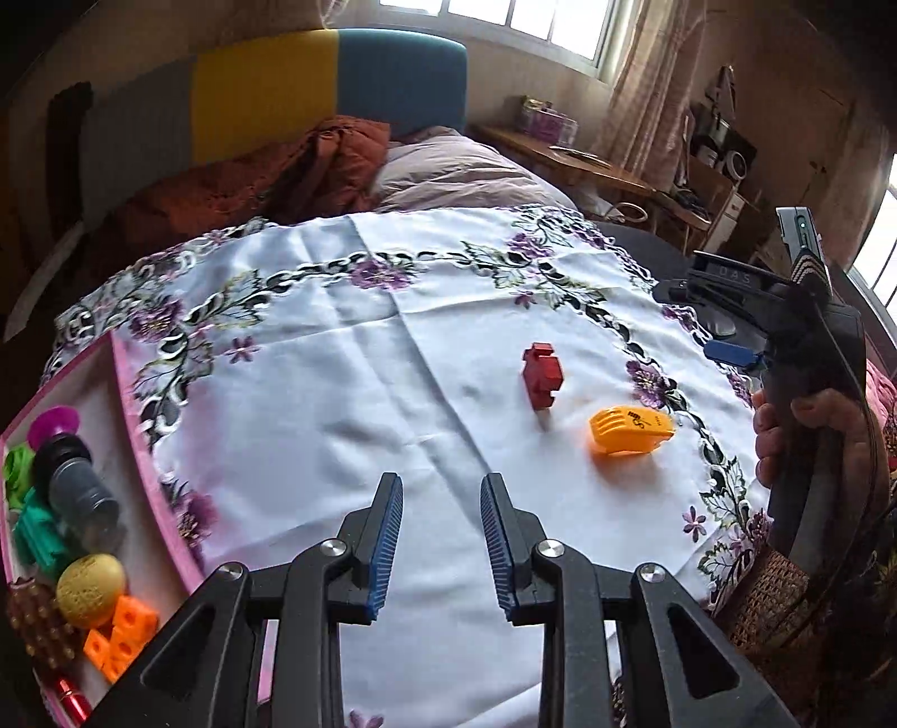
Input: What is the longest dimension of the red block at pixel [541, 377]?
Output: About 4.9 cm
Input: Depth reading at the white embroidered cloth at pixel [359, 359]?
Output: About 25.0 cm
